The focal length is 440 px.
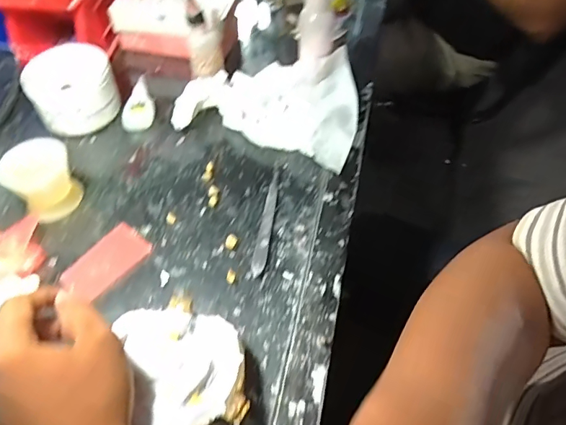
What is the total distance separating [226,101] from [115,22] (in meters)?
0.203

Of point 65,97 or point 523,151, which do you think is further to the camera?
point 523,151

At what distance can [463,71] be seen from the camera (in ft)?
3.386

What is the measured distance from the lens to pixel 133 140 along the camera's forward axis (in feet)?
1.676

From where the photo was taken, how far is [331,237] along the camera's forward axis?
42.0cm

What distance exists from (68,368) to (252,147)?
305mm

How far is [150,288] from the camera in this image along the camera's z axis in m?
0.388

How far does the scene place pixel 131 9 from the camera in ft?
1.851

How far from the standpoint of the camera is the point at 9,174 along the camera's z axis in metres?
0.404

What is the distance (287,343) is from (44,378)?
0.588 ft

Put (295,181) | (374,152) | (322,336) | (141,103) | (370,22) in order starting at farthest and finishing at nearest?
(374,152)
(370,22)
(141,103)
(295,181)
(322,336)

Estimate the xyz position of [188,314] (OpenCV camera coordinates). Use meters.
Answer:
(-0.074, 0.079, 0.342)

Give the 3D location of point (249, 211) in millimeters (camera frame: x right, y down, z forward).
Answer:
(-34, -1, 447)

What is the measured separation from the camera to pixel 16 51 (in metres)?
0.547

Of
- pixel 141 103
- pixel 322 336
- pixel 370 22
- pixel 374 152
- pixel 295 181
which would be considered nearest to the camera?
pixel 322 336

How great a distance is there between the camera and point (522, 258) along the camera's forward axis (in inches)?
12.36

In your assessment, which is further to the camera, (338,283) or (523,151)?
(523,151)

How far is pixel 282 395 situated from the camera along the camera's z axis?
33.3cm

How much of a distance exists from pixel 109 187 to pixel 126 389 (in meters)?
0.247

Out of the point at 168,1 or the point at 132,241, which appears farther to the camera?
the point at 168,1

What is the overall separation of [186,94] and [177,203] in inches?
5.37

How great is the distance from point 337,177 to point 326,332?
169 mm

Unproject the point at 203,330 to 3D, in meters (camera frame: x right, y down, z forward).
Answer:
(-0.060, 0.089, 0.333)
